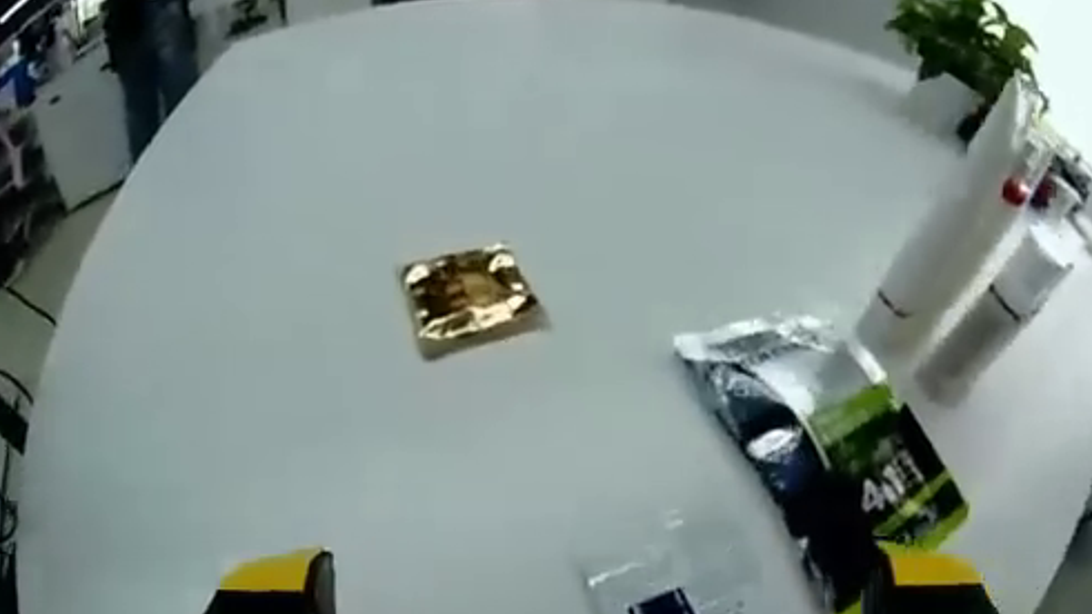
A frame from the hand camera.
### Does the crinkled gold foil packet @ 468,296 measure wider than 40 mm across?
yes

